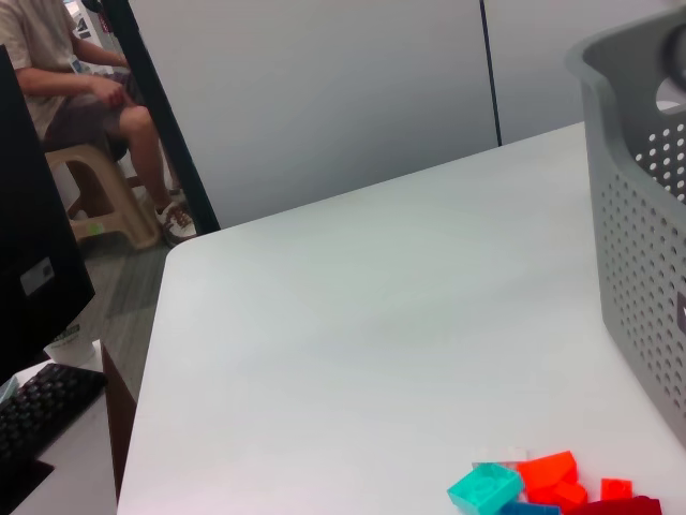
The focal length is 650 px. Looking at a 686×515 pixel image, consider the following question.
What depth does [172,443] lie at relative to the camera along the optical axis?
1.568 ft

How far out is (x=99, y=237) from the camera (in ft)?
8.65

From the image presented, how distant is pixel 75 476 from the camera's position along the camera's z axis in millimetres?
778

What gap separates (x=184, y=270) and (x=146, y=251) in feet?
6.19

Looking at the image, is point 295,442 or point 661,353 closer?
point 661,353

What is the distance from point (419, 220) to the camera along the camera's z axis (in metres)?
0.65

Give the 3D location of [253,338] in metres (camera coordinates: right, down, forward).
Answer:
(-0.082, 0.067, 0.556)

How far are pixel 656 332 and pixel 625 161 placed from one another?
3.75 inches

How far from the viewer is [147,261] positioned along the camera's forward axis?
240.4 cm

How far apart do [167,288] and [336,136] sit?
29.0cm

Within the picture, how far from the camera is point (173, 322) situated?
0.61 meters

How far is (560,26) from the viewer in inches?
31.05

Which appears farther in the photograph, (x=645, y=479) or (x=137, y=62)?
(x=137, y=62)

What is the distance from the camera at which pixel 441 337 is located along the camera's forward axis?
0.50 meters

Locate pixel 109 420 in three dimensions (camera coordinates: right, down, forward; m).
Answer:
(-0.318, 0.212, 0.869)

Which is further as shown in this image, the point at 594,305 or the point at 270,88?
the point at 270,88

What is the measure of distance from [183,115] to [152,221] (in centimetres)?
180.7

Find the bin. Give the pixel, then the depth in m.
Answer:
(638, 215), 0.333 m
